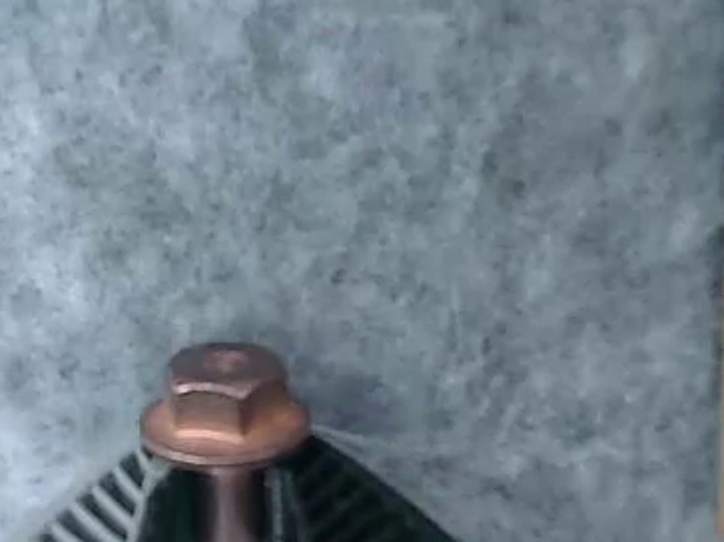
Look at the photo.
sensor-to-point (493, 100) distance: 5 inches
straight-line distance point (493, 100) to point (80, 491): 3 inches
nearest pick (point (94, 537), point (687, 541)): point (94, 537)
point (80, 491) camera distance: 4 inches
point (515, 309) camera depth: 5 inches
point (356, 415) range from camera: 5 inches
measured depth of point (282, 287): 5 inches
